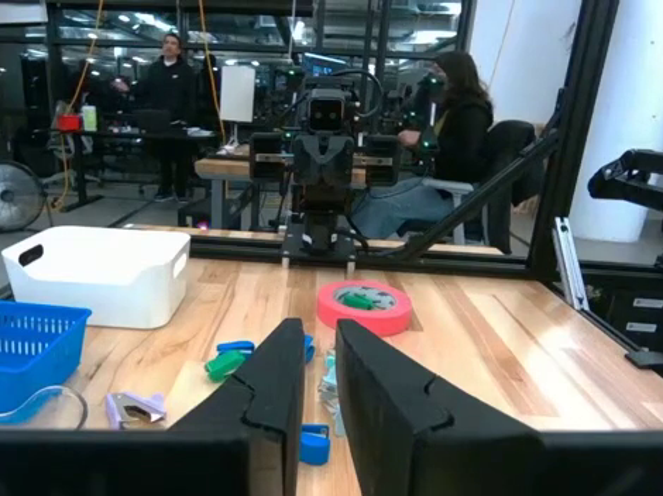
### How far ahead of the fingertips, in the direction they point, is the white bin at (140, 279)?
about 36.3 centimetres

### How far away is the red-pink roll from the hand's fingertips?
about 44.0 centimetres

### How far across, left or right, is the white bin from the jaws?
left: 16.3 centimetres

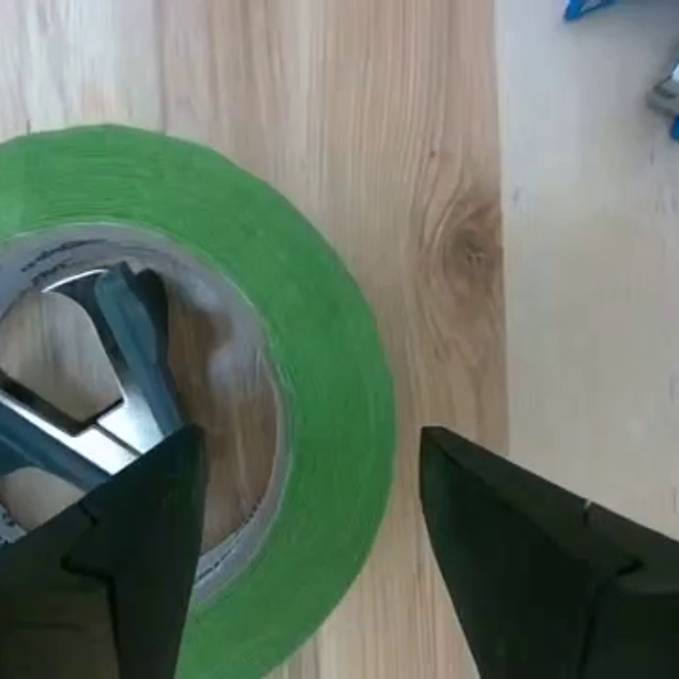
### How far ahead of the fingertips, in the direction they point, is the green tape roll?
about 2.4 centimetres

### How far across, left or right, is the green tape roll from the jaws?
left: 4.3 centimetres

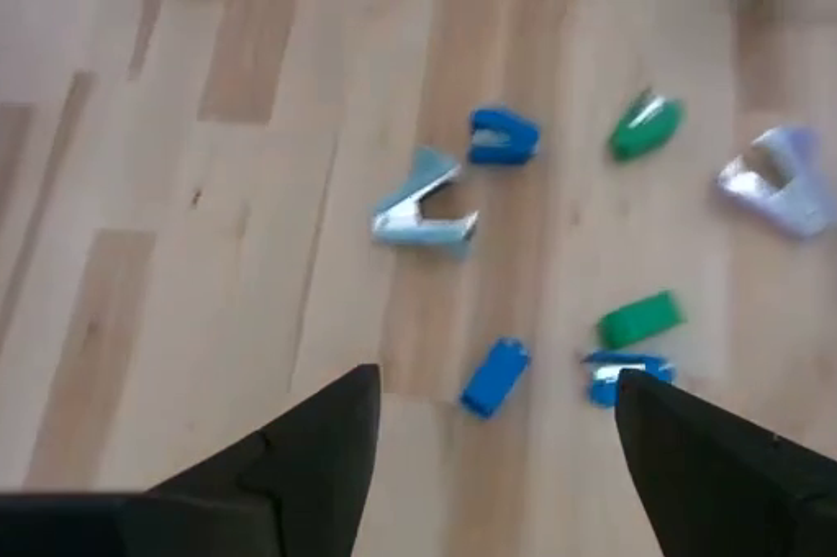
### How far ahead of the fingertips, in the direction they point, is the teal staple remover at (403, 228)?
about 17.3 centimetres

### How far across, left or right, is the teal staple remover at (403, 228) from the jaws?
left: 3.5 centimetres

